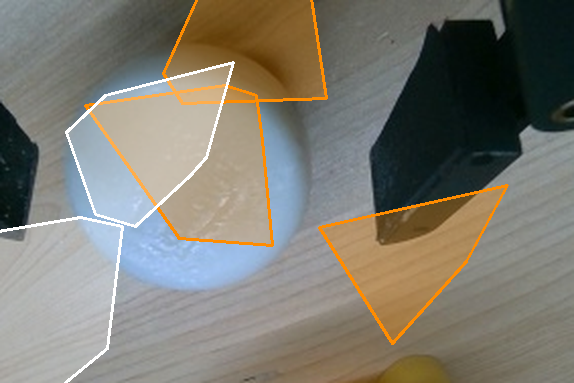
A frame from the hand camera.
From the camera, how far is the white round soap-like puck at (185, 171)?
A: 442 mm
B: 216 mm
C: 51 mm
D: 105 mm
D
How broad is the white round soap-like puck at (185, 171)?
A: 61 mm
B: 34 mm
A
